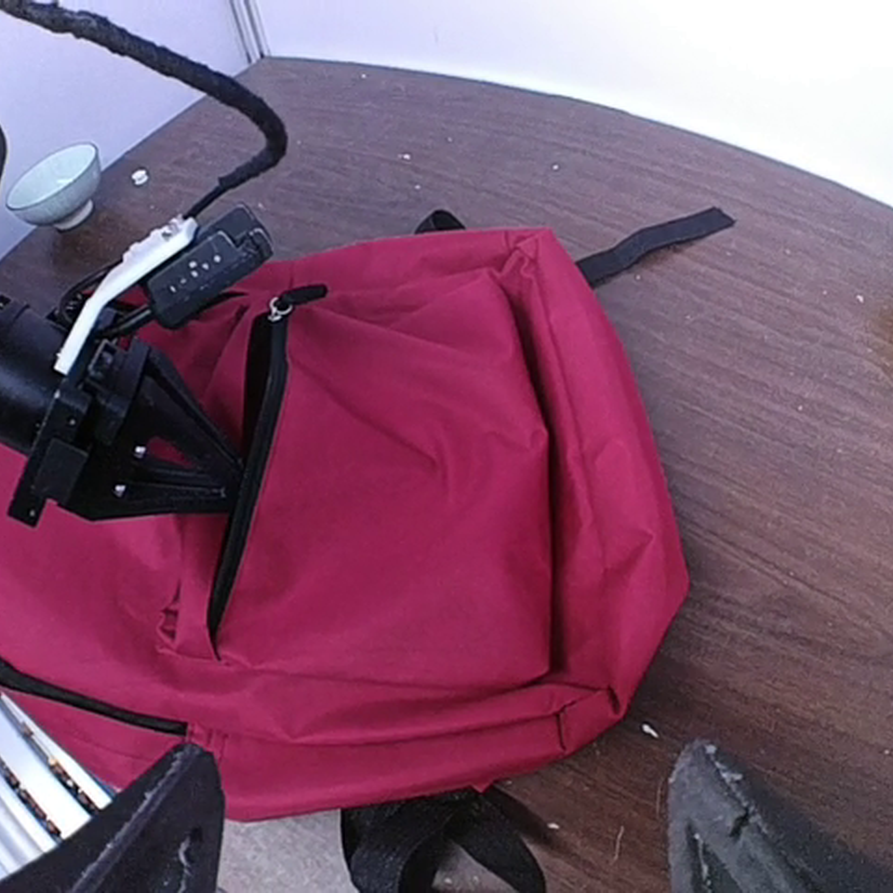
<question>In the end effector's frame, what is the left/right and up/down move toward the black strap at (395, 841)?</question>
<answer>left 16 millimetres, down 147 millimetres</answer>
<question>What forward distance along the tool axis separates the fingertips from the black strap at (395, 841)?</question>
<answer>73 millimetres</answer>
